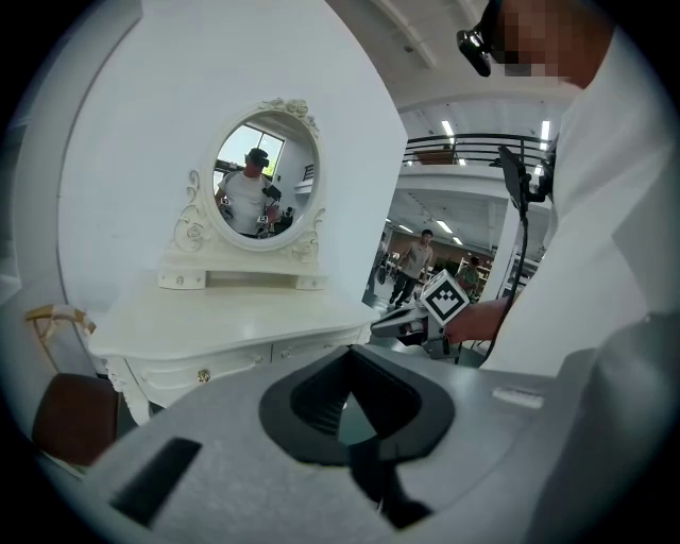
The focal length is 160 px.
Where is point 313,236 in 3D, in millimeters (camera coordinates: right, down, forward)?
(-152, -182, 825)

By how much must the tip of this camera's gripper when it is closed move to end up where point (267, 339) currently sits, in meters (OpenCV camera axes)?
(-0.208, 0.129, 0.272)

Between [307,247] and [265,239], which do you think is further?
[307,247]

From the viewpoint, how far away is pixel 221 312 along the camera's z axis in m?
0.403

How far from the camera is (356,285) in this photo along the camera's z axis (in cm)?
125.5

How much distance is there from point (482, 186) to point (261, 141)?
3.282m

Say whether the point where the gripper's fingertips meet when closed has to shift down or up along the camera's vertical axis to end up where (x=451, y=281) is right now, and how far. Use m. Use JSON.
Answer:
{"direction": "up", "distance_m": 0.036}

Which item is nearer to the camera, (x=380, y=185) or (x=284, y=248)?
(x=284, y=248)

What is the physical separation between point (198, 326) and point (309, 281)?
50.4 cm

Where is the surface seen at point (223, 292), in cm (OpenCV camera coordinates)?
(-43.5, 8.0, 50.4)

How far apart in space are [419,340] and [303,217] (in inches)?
27.91

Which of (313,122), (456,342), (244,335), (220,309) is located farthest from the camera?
(313,122)

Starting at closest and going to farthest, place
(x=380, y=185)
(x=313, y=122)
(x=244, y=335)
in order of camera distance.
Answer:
(x=244, y=335)
(x=313, y=122)
(x=380, y=185)

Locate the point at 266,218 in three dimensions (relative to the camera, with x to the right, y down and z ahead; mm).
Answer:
(-350, -241, 672)

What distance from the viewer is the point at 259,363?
0.414 m

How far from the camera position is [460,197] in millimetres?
2730

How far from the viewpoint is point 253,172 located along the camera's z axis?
56.7cm

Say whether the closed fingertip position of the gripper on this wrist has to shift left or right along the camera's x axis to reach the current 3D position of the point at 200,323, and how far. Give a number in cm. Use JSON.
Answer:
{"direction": "left", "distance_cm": 38.3}

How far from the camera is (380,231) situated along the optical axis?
1.239 m

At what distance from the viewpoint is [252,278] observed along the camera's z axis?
67.7 centimetres

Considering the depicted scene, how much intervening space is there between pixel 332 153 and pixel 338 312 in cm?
78.9

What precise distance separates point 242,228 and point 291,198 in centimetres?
27.3

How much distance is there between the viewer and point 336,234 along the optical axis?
36.83 inches

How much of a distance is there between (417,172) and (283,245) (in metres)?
3.558

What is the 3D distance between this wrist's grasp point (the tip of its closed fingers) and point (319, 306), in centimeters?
56.2

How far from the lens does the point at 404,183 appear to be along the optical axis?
3.345m
